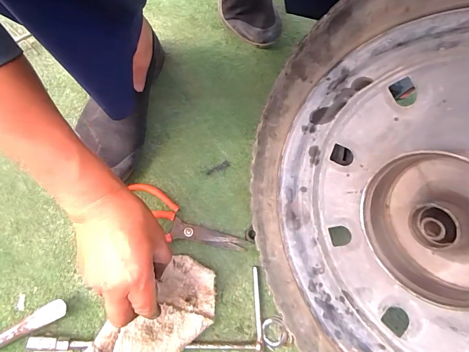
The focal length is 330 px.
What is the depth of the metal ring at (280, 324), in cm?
42.2
